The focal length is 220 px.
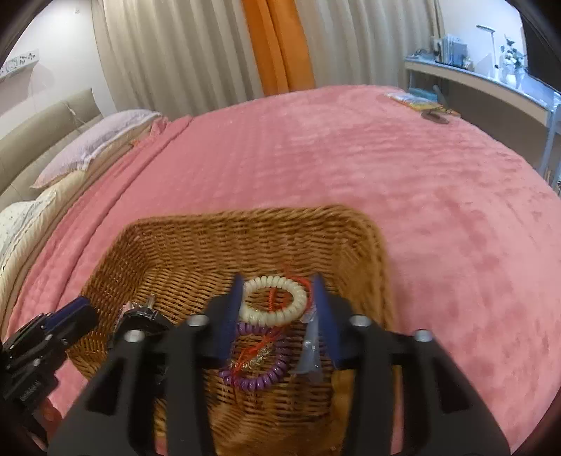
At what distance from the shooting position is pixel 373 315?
104 mm

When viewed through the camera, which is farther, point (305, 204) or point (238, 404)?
point (305, 204)

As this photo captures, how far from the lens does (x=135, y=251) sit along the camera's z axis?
228mm

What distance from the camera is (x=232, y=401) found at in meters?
0.12

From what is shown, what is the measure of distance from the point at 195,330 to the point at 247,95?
1809 millimetres

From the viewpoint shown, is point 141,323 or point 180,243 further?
point 180,243

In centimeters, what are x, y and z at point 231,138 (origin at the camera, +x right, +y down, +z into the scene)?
(-13.2, -24.7, 55.4)

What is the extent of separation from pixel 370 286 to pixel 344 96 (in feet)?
2.93

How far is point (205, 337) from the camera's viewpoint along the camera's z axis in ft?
0.23

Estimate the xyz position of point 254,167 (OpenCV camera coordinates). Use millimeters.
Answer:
(-47, -109, 382)

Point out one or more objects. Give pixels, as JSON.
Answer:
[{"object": "purple coil tie", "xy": [259, 365]}, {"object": "cream coil tie", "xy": [275, 300]}]

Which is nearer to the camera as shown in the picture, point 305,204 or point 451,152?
point 305,204

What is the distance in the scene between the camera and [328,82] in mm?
1440

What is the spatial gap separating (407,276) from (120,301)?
0.31 metres

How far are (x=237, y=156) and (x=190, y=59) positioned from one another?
5.079ft

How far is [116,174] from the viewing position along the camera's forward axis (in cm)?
58.5

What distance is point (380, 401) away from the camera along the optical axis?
4.0 cm

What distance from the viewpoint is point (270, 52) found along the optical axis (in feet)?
4.07
